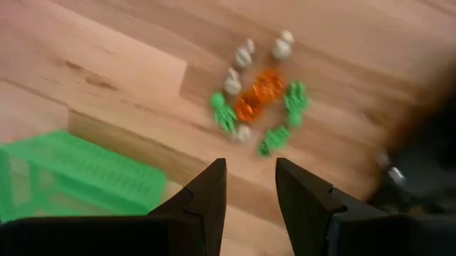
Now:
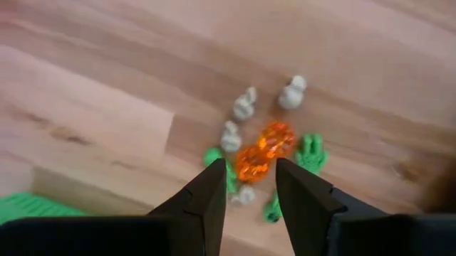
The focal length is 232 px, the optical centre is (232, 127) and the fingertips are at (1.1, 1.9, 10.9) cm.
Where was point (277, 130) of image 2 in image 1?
[270, 77]
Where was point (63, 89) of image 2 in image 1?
[97, 41]
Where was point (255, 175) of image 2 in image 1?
[251, 115]
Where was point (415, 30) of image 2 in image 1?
out of view
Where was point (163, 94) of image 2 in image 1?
[178, 45]
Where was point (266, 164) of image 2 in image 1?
[260, 106]
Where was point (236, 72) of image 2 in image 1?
[238, 27]
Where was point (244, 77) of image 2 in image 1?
[243, 31]
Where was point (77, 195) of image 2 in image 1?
[106, 135]
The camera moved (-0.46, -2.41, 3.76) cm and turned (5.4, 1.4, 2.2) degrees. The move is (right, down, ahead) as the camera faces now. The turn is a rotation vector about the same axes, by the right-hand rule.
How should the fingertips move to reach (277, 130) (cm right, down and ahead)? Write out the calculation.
In image 1: (270, 77)
Lens distortion: small
With the camera's turn undone = (270, 77) rotated by (-5.4, -1.4, -2.2) degrees = (262, 98)
Parallax in y = 98 − 130 = -32 px
Pixels from centre = 98 − 127 = -29 px
Depth = (focal length × move down − pixels from centre × move ahead) ÷ parallax = (232 × (-2.41) − (-29) × 3.76) ÷ (-32) = (-559.12 − (-109.04)) ÷ (-32) = -450.08 ÷ (-32) = 14.1 cm
Right of the camera = (x − centre x) × depth ÷ focal length = (277 − 232) × 14.1 ÷ 232 = 2.7 cm
Down from the camera = (y − centre y) × depth ÷ focal length = (130 − 127) × 14.1 ÷ 232 = 0.2 cm
Offset = (right, down, depth) − fingertips = (2.7, 0.2, 14.1) − (1.1, 1.9, 10.9) = (1.6, -1.7, 3.2) cm
Between the fingers? no
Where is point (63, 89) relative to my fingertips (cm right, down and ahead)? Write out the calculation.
In image 1: (97, 41)
Lens distortion: small
With the camera's turn undone = (97, 41) rotated by (-5.4, -1.4, -2.2) degrees = (91, 69)
Parallax in x = 91 − 63 = 28 px
Pixels from centre = 91 − 232 = -141 px
Depth = (focal length × move right − pixels from centre × move ahead) ÷ parallax = (232 × (-0.46) − (-141) × 3.76) ÷ 28 = (-106.72 − (-530.16)) ÷ 28 = 423.44 ÷ 28 = 15.1 cm
Right of the camera ≈ -11.2 cm
Down from the camera ≈ -2.5 cm
Offset = (right, down, depth) − fingertips = (-11.2, -2.5, 15.1) − (1.1, 1.9, 10.9) = (-12.3, -4.4, 4.2) cm
Between the fingers? no
